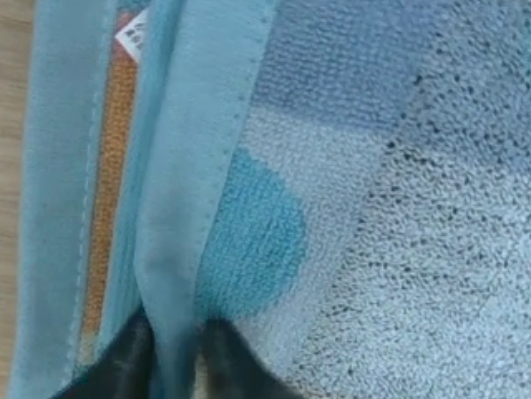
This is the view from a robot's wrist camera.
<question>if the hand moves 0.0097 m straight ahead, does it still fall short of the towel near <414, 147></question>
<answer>yes</answer>
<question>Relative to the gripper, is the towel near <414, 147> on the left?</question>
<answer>no</answer>
